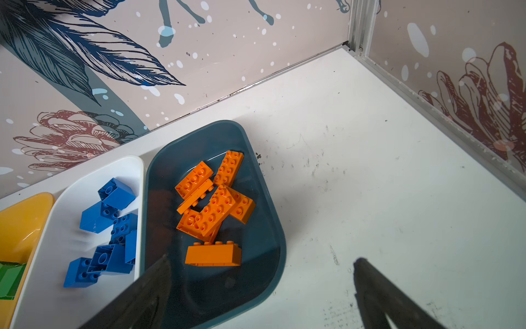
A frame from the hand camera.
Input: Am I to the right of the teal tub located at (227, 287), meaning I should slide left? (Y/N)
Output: Y
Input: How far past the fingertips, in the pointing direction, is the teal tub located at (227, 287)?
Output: 8.0 cm
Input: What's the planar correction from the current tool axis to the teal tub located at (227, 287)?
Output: left by 4.2 cm, down by 15.0 cm
